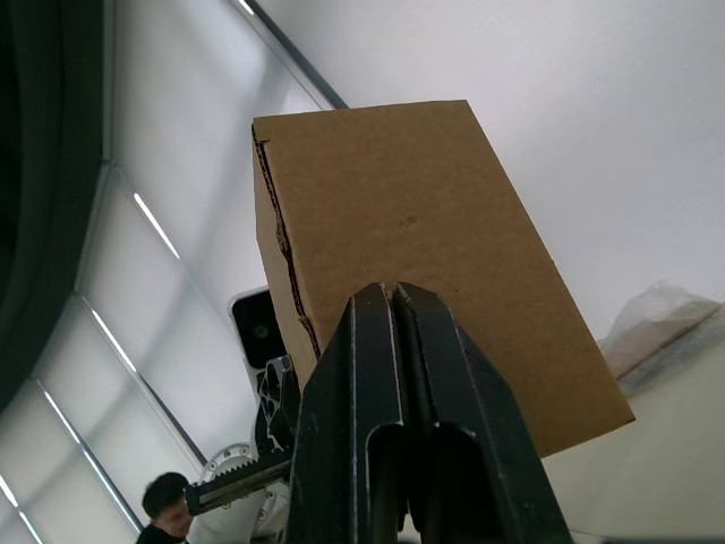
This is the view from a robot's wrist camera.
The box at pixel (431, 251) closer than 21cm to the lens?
yes
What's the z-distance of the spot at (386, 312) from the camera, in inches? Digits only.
3.1
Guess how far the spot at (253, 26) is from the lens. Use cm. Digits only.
102.7
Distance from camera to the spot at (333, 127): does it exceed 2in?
yes
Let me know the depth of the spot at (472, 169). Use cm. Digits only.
13.1
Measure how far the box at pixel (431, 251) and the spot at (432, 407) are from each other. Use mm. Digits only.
60
